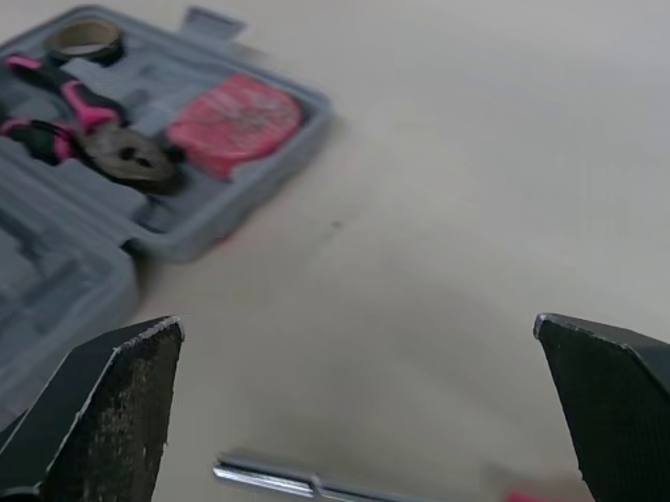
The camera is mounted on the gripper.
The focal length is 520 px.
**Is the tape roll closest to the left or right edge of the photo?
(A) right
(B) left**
B

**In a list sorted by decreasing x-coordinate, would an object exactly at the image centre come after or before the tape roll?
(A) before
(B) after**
A

